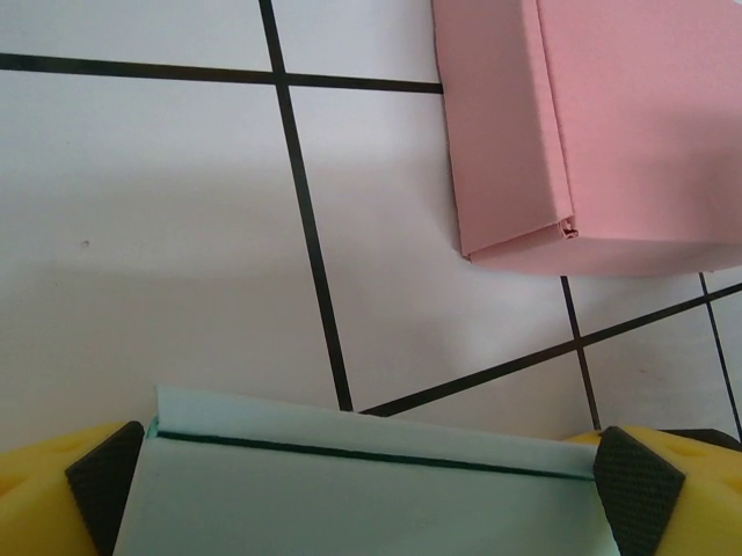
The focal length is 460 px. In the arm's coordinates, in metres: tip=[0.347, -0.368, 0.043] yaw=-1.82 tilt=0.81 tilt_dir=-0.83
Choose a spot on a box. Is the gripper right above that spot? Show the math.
Box: pixel (349, 514)
Spot straight below the gripper: (375, 447)
Gap right in the picture ≈ -0.009 m
Gap up in the picture ≈ -0.010 m
Picture right, in the arm's axes = (cos(yaw), sin(yaw)) = (cos(-1.82), sin(-1.82)) = (-0.247, -0.969)
Picture up, in the arm's axes = (-sin(yaw), cos(yaw)) = (0.969, -0.247)
Move = gap right × picture right + gap up × picture up = -0.009 × (-0.247, -0.969) + (-0.010) × (0.969, -0.247) = (-0.007, 0.011) m
Goal = tip + move = (0.347, -0.368) + (-0.007, 0.011) = (0.340, -0.357) m
Distance to move = √((-0.007)² + 0.011²) = 0.013 m
Lined up (within 0.02 m)? 0.013 < 0.02, so yes
